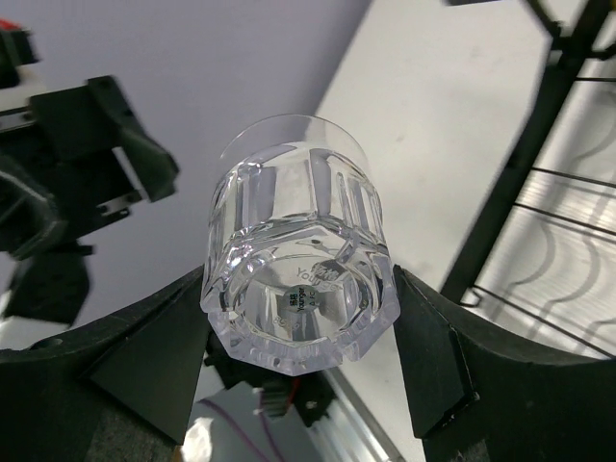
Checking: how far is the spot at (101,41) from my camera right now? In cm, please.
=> 52.7
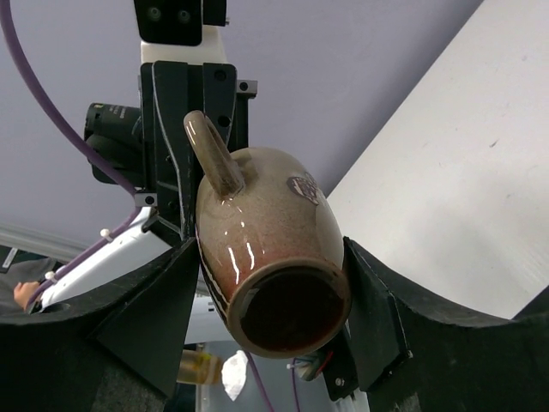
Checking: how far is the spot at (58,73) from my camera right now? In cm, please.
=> 53.0
